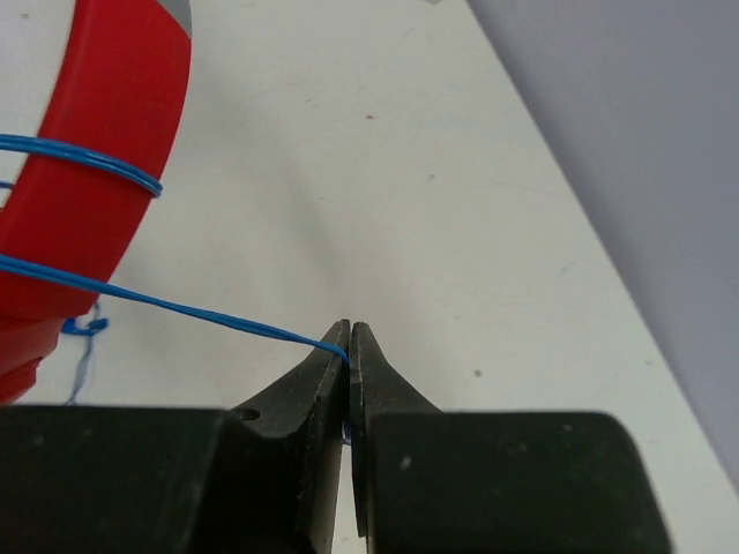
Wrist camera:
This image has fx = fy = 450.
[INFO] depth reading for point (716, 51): 14.4 inches.
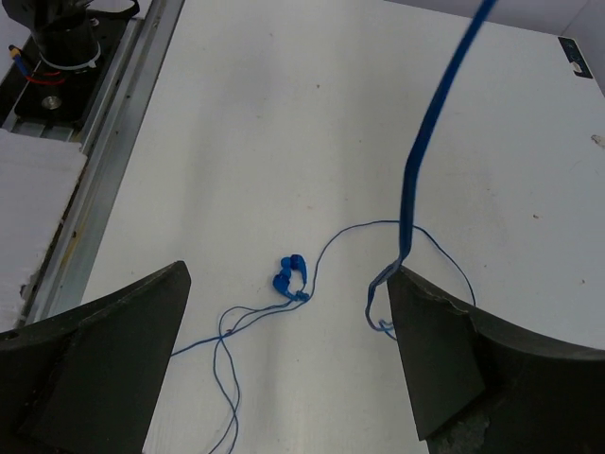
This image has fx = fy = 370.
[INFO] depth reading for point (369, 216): 16.5 inches.
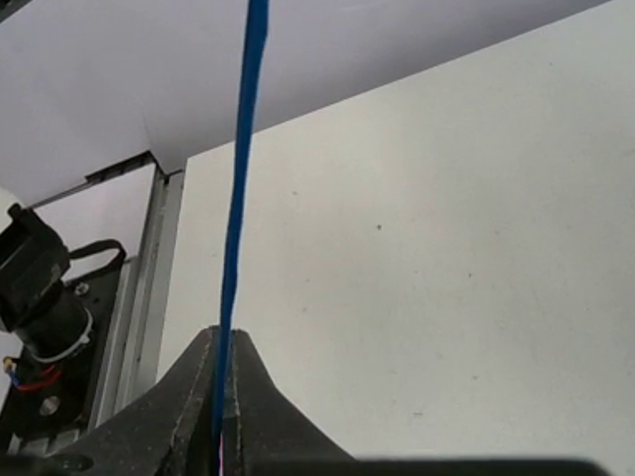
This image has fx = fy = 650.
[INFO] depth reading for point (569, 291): 18.0 inches.
